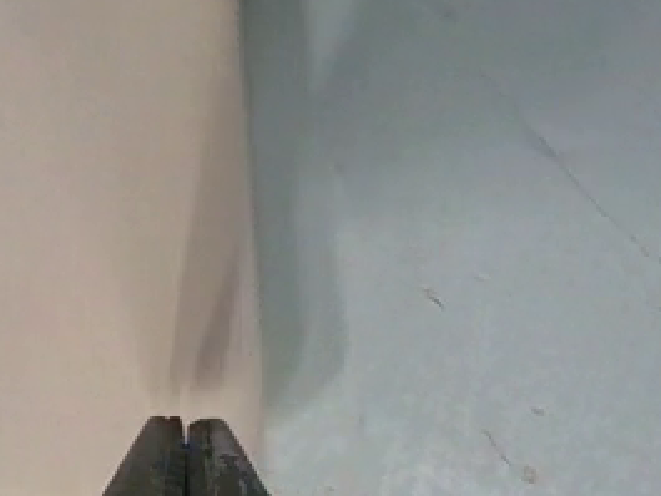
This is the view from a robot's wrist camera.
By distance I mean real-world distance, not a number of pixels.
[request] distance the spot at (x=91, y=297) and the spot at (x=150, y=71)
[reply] about 0.041m
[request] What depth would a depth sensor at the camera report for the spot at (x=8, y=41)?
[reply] about 0.165m
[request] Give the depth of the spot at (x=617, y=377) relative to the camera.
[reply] about 0.154m
